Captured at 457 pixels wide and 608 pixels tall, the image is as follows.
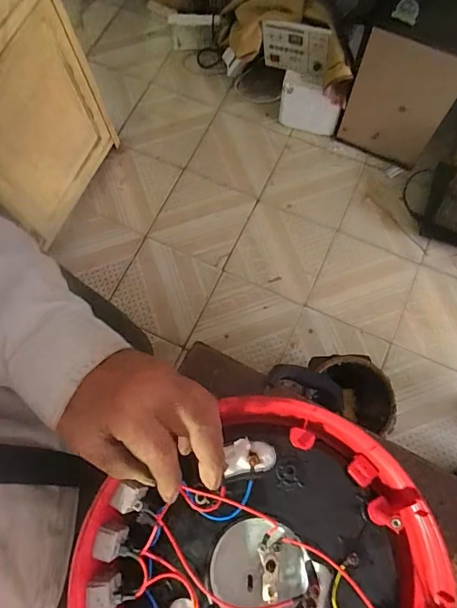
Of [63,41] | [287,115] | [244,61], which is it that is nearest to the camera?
[63,41]

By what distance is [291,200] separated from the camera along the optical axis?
4.590 ft

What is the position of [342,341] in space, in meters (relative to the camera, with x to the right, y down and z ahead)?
(0.351, 0.114, 1.294)

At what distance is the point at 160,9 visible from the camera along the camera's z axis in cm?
143.3

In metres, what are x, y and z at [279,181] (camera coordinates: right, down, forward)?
(0.172, -0.417, 1.417)

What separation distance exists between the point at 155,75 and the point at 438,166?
1.02 meters

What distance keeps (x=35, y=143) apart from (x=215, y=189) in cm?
56.4

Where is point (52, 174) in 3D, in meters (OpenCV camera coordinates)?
(-0.520, -0.384, 1.233)

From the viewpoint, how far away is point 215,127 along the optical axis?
56.86 inches

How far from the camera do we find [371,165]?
1.43 meters

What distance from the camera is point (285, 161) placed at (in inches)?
56.72

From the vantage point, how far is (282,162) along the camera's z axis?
4.710ft

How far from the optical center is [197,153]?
1.43 metres

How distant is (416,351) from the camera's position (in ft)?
4.24

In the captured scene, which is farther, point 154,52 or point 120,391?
point 154,52

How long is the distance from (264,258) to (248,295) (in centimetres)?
13.2

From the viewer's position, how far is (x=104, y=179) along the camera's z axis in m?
1.44

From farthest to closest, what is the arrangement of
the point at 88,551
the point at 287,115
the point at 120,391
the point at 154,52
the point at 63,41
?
the point at 287,115 → the point at 154,52 → the point at 63,41 → the point at 88,551 → the point at 120,391

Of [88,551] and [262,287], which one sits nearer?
[88,551]

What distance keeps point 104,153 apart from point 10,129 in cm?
34.3

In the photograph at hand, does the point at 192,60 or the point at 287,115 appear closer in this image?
the point at 192,60

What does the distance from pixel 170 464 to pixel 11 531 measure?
0.17 m

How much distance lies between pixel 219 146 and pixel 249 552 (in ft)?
4.33
